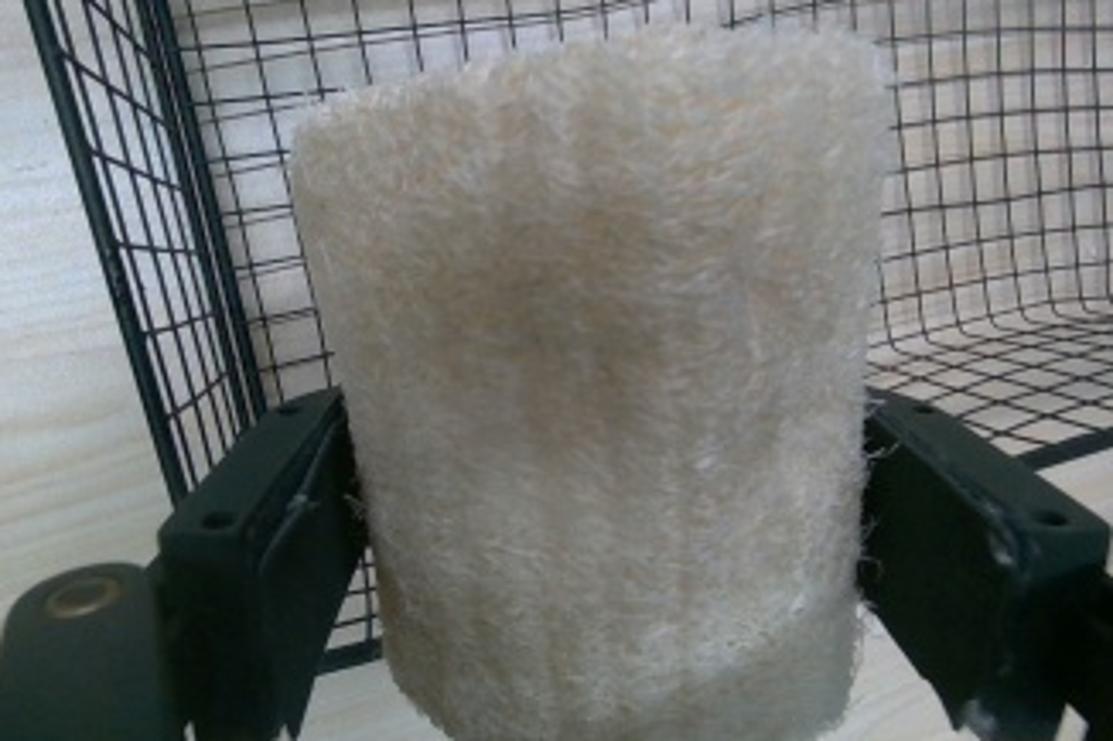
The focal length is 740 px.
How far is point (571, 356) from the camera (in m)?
0.06
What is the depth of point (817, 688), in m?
0.08
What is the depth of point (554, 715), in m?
0.08
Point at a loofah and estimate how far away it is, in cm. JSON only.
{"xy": [588, 210], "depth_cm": 5.9}
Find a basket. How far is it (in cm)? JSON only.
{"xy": [1060, 326], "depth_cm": 25.5}
